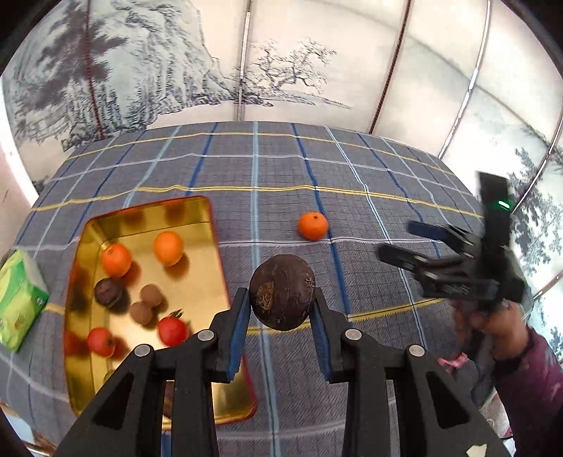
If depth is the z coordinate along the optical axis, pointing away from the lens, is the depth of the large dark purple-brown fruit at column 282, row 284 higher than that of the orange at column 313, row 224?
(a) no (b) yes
(a)
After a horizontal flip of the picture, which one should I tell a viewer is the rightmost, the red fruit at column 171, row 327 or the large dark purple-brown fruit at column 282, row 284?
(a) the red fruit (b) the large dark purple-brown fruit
(a)
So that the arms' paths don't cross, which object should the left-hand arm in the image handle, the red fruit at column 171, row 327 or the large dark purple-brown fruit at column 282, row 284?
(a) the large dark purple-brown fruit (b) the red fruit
(b)
